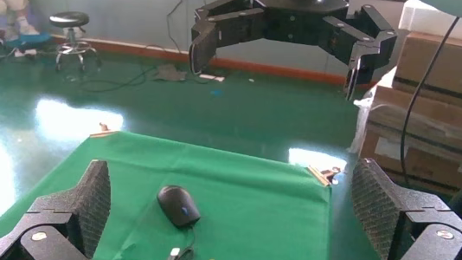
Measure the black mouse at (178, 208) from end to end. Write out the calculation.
True size ≈ 9.2 cm
Opposite edges: (167, 185), (188, 227)
Size in the image = √((188 - 167)² + (227 - 185)²) = 47 px
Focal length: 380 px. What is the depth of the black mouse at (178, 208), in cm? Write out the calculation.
Distance from the camera = focal length · true size / size in the image = 380 · 9.2 / 47 = 74.4 cm
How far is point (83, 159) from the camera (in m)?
0.854
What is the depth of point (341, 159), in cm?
219.3
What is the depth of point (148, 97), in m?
2.742
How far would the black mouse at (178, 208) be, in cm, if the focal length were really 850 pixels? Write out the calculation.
Distance from the camera = focal length · true size / size in the image = 850 · 9.2 / 47 = 166.4 cm
